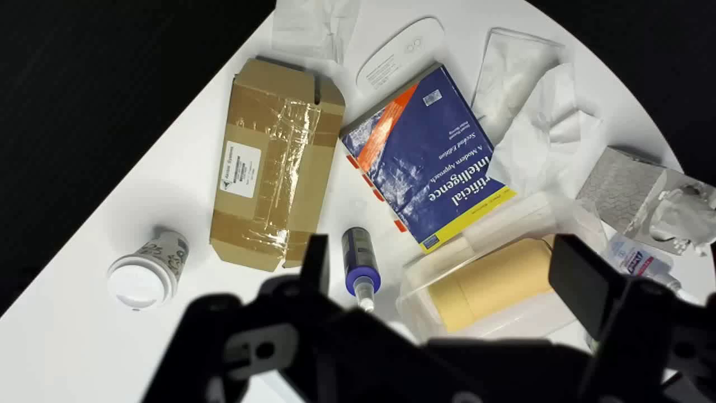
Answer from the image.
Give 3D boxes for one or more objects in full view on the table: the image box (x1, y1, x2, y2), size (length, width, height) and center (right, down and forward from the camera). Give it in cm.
- white paper coffee cup: [107, 231, 189, 311], [8.1, 7.7, 12.8], [-30.4, 8.9, 62.1] cm

